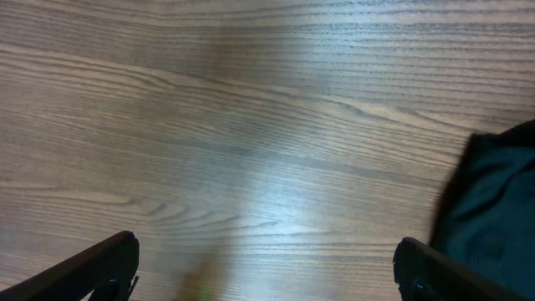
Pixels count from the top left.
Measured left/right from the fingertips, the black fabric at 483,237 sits 23.7 centimeters right.
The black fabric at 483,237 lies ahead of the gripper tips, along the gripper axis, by 15.3 centimeters.
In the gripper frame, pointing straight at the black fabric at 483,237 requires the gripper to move down.
